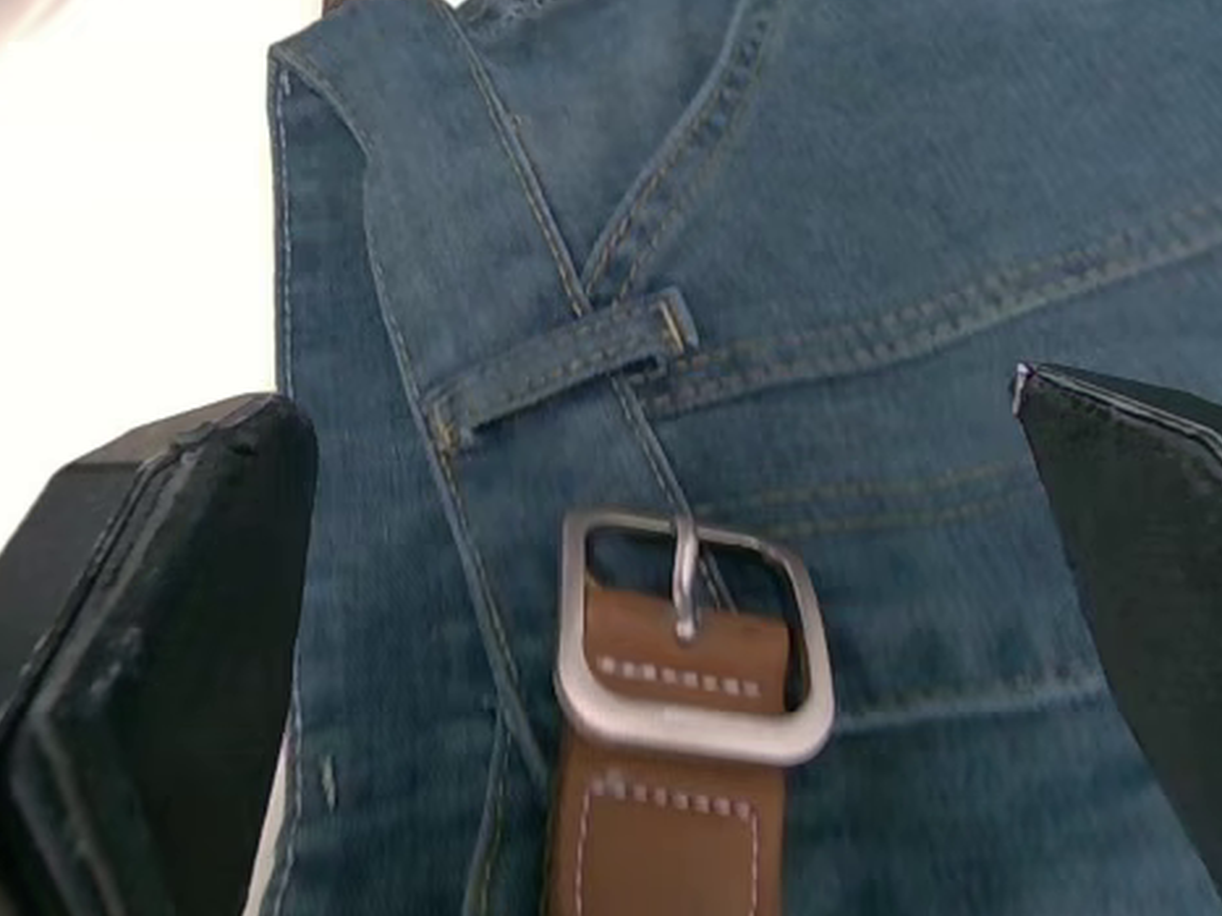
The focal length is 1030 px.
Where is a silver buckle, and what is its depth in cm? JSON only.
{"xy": [621, 721], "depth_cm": 13.1}
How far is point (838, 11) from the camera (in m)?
0.247
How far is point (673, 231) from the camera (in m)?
0.212
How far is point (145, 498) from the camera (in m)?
0.069
